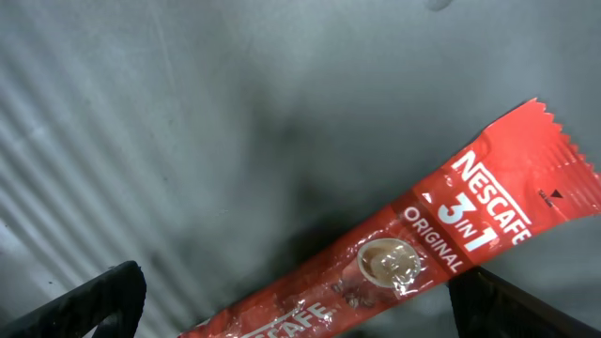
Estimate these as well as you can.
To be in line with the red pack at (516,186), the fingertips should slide 53 millimetres to the right.
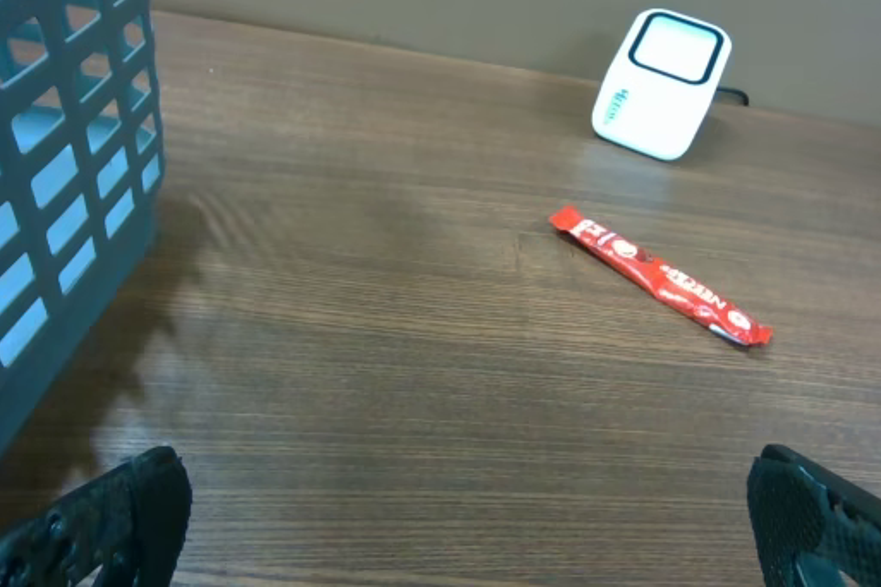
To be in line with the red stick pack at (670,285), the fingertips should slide 124 millimetres to the right.
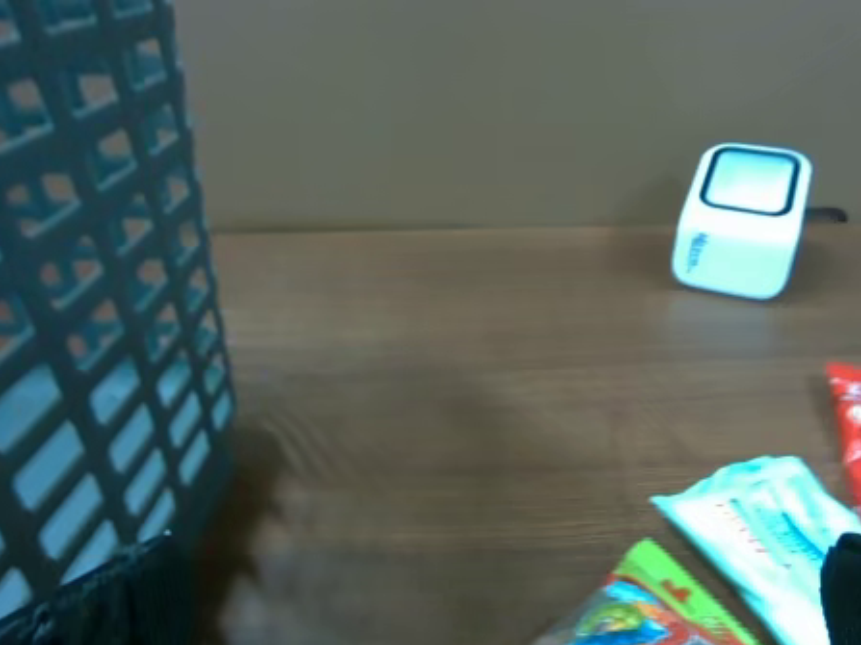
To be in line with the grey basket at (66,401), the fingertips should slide 137 millimetres to the left.
